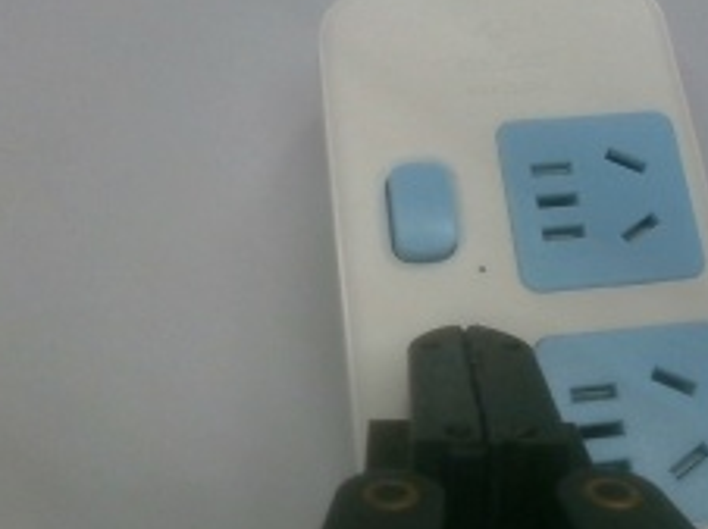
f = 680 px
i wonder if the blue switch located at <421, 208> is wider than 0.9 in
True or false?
False.

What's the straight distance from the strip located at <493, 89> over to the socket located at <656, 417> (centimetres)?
7 cm.

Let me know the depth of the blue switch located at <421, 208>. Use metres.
0.12 m.

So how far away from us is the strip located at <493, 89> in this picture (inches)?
5 in.

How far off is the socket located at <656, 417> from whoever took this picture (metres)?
0.12 m.

